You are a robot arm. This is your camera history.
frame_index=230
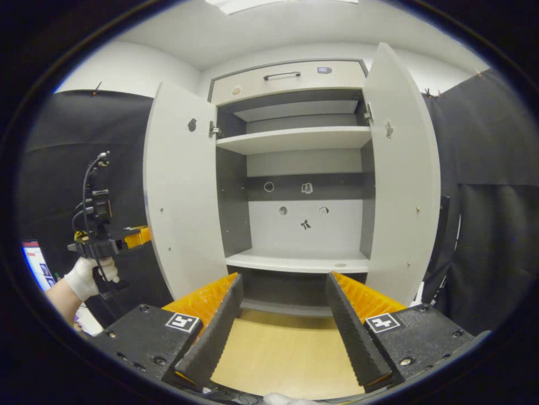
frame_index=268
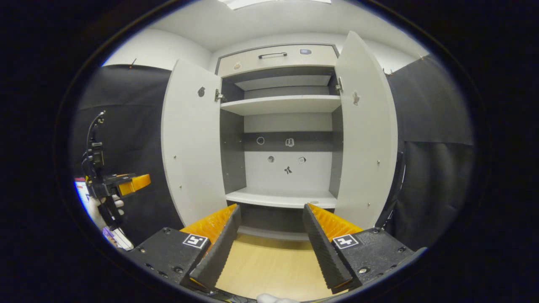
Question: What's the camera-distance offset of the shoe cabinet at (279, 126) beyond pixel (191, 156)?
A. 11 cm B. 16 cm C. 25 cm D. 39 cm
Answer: D

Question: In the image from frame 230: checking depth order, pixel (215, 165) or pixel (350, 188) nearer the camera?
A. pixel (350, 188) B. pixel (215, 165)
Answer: B

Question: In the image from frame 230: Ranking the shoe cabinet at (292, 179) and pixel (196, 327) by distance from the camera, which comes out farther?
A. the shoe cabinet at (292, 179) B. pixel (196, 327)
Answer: A

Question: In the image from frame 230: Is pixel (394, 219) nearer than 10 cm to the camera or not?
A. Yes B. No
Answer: B

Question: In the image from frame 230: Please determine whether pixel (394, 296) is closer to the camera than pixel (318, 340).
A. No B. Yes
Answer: B

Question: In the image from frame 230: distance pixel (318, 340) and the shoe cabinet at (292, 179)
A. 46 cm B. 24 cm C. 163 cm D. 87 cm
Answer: D

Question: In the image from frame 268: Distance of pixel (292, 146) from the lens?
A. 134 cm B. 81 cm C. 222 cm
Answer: B

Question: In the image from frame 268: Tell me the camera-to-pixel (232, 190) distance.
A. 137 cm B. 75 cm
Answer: B

